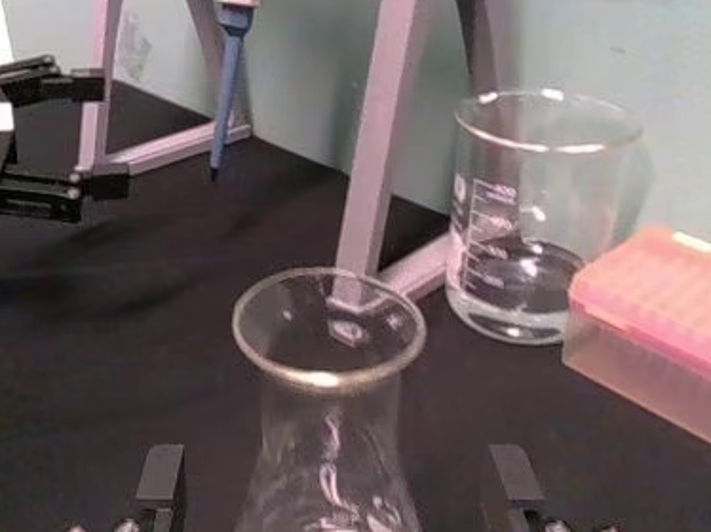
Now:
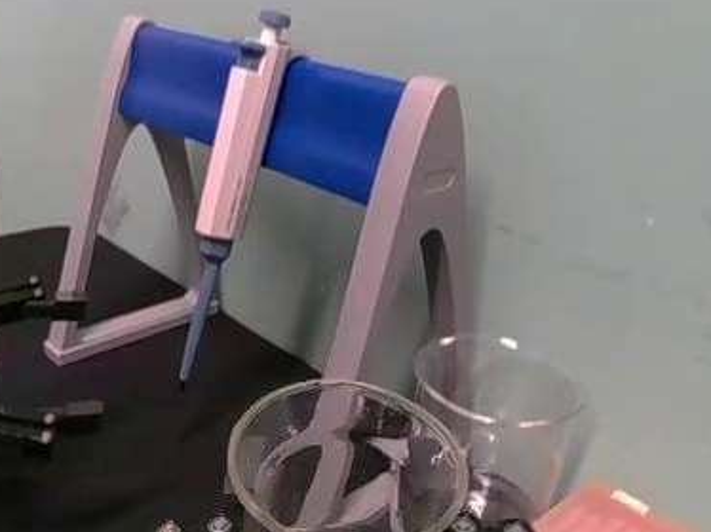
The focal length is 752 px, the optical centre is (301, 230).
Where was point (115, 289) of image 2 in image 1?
[139, 122]
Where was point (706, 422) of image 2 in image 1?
out of view
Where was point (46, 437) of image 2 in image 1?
[73, 194]
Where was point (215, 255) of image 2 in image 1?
[236, 26]
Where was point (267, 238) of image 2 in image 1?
[291, 42]
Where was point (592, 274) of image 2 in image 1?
[643, 4]
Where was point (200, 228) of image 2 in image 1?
out of view
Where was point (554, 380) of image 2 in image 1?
[605, 121]
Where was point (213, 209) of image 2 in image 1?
out of view
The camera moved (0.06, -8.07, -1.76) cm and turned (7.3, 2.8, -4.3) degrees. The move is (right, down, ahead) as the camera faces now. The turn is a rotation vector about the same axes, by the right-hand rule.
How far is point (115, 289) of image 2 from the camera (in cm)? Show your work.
Same point in image 1: (139, 122)
Lens distortion: small
With the camera's turn undone = (139, 122) rotated by (-7.3, -2.8, 4.3) degrees = (107, 205)
Disparity in y = 205 - 289 = -84 px
Pixels from centre = 205 - 230 = -25 px
Depth = (focal length * move down - pixels from centre * move ahead) / disparity = (752 * (-8.07) - (-25) * (-1.76)) / (-84) = (-6068.64 - 44) / (-84) = -6112.64 / (-84) = 72.8 cm
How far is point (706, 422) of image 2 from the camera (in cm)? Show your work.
Same point in image 1: out of view, so can't triangulate
Depth ~ 39.8 cm
